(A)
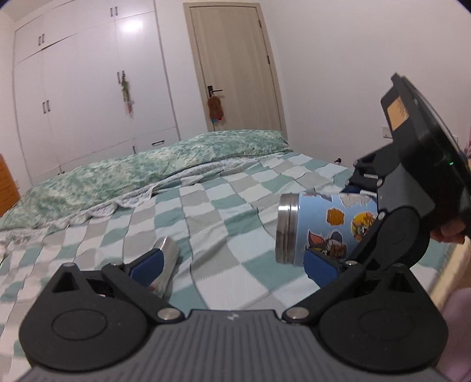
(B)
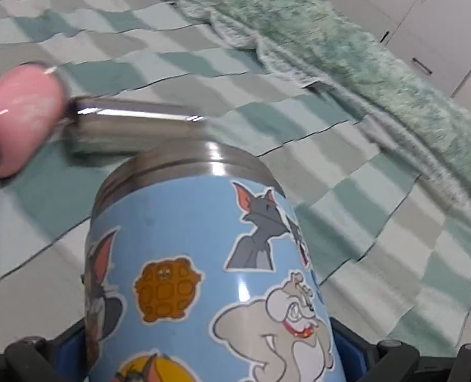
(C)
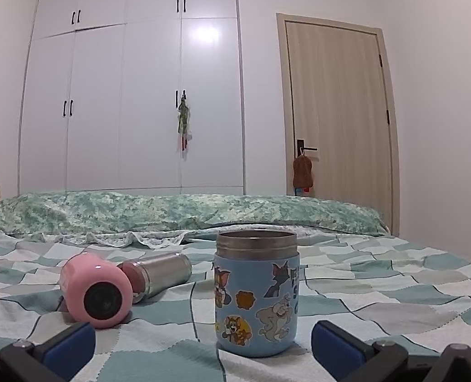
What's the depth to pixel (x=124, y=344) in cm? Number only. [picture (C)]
29.6
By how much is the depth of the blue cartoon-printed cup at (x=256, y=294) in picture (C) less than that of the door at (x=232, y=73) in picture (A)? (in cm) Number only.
179.8
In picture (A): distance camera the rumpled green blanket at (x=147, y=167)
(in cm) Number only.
98.3
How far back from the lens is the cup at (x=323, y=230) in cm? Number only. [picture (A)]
18.4
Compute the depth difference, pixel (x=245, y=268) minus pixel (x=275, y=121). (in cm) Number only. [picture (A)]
-200.8
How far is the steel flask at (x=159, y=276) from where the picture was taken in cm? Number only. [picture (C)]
49.7
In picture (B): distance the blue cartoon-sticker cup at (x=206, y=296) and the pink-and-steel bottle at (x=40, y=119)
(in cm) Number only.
30.2
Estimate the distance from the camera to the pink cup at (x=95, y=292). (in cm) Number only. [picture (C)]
34.6
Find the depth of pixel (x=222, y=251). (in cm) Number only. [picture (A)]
47.8
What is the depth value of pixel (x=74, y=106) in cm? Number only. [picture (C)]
231.7
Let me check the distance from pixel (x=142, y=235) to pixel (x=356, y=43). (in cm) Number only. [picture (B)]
98.9
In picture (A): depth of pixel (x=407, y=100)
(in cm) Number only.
9.0
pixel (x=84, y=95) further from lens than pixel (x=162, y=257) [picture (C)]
yes
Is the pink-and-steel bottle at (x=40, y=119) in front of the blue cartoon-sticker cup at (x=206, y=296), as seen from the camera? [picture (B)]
no
